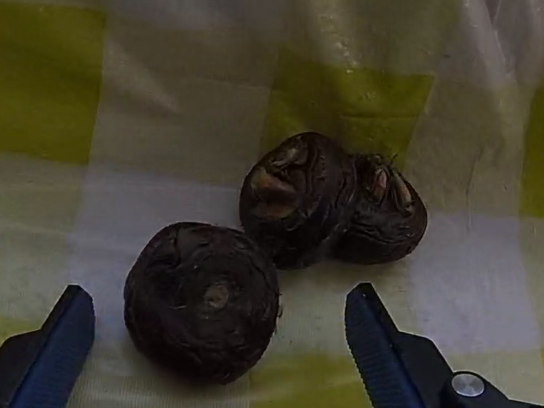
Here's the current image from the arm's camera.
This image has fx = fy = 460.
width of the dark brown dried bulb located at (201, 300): 0.04 meters
